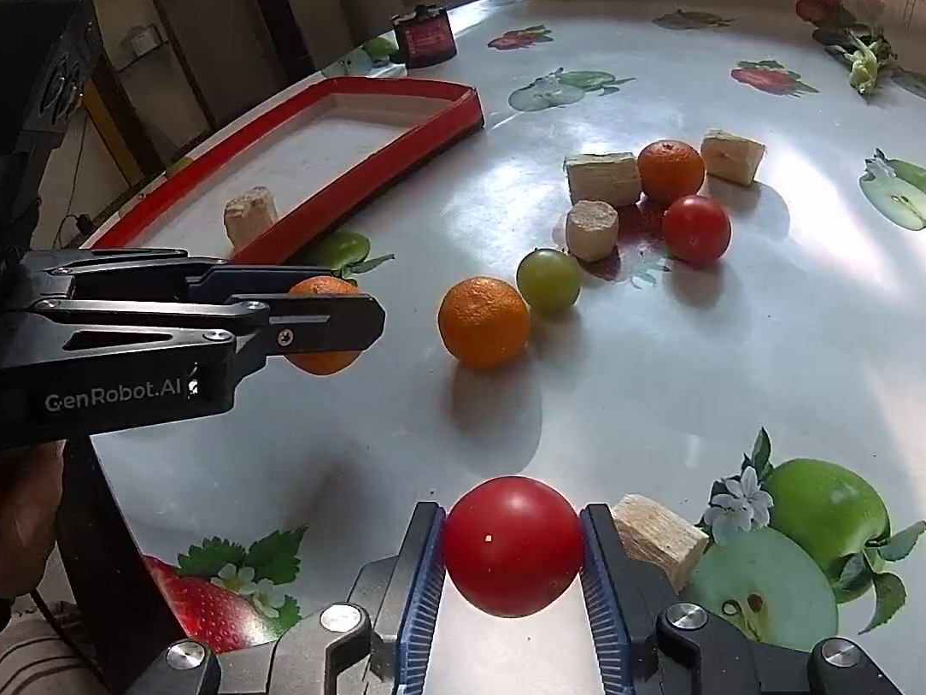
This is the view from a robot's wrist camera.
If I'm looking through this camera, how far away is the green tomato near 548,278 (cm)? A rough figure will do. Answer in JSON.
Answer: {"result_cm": 21}
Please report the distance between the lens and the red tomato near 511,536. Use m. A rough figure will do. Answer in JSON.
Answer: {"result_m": 0.10}
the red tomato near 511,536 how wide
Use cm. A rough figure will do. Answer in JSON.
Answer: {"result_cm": 3}
